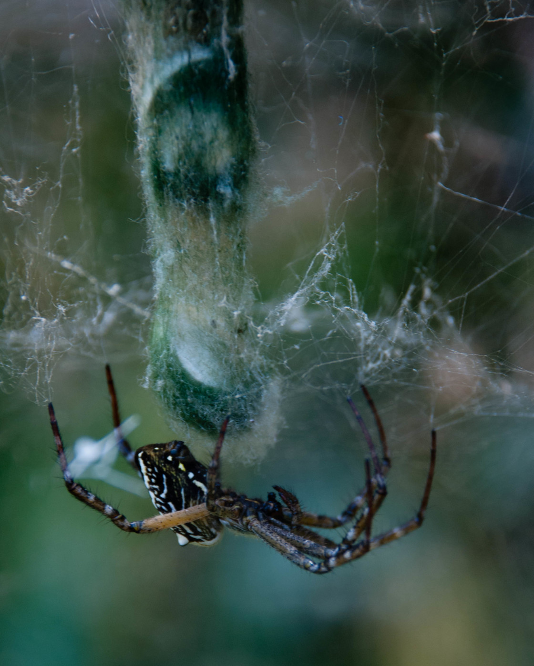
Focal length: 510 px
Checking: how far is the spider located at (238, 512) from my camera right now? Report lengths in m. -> 0.059 m.
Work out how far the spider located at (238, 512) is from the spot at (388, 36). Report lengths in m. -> 0.053 m.
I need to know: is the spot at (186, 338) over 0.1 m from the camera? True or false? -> False.
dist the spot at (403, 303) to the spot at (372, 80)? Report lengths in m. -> 0.024 m.
